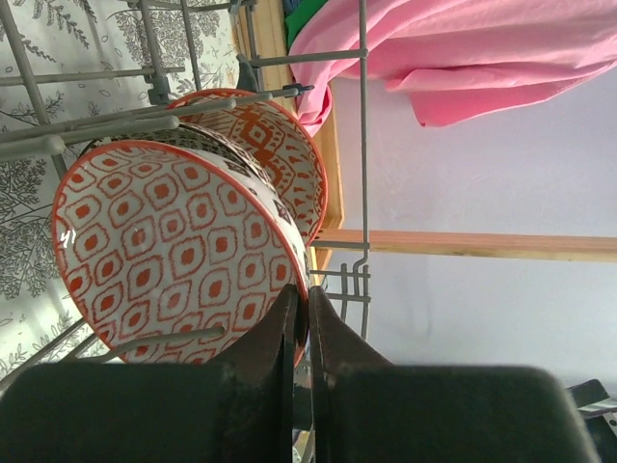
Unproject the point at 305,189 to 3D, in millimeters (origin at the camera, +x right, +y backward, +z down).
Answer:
(-4, -226, -28)

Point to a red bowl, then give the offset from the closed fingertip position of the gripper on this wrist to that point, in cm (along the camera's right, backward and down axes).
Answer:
[174,251], offset (-6.1, -2.9, -1.1)

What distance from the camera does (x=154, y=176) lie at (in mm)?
162

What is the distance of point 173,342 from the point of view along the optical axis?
0.176 metres

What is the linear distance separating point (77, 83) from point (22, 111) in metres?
0.041

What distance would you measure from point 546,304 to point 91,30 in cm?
83.8

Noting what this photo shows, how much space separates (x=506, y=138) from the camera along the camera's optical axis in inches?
23.87

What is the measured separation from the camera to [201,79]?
0.348 metres

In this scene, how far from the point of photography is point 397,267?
79.0 centimetres

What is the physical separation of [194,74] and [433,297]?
2.180 ft

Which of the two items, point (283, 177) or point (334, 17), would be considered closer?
point (283, 177)

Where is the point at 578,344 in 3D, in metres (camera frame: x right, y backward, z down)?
(0.555, -0.766, 0.225)

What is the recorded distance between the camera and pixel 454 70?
0.538 m

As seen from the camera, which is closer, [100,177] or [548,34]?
[100,177]

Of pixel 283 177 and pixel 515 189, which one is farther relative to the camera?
pixel 515 189

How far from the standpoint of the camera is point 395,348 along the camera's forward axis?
2.954 ft

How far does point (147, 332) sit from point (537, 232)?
0.693m

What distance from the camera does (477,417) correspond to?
3.0 centimetres
